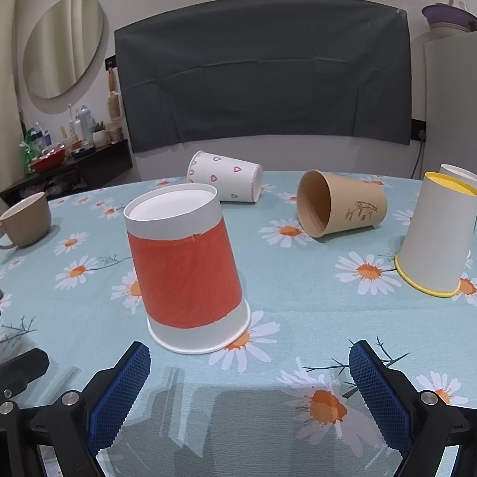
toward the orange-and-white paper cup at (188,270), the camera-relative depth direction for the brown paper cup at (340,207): closer
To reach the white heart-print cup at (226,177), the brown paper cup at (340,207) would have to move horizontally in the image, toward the left.
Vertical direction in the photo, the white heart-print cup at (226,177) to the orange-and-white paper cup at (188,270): down.
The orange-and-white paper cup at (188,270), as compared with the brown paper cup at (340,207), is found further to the left in the image.
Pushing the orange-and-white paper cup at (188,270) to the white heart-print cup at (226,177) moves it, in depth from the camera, farther
